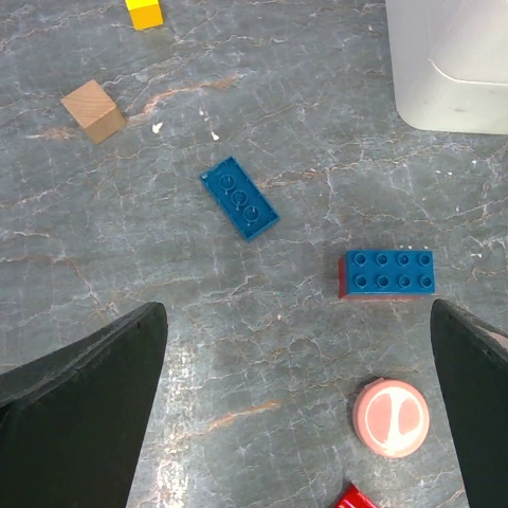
Prompt: Looking across the image horizontally, which side of the gripper fingers is the pink disc on?
Response: Right.

Prompt: Seen in this image, does the gripper lie right or left of the blue brick at pixel (253,216)?
Response: Right.

Prompt: Would a 0.4 meters advance of the gripper leave its fingertips short of the spot where they're even with the blue brick at pixel (253,216)?
Response: No.

Prompt: For the pink disc to reach the blue brick at pixel (253,216), which vertical direction in the image does it need to move?
Response: Up.

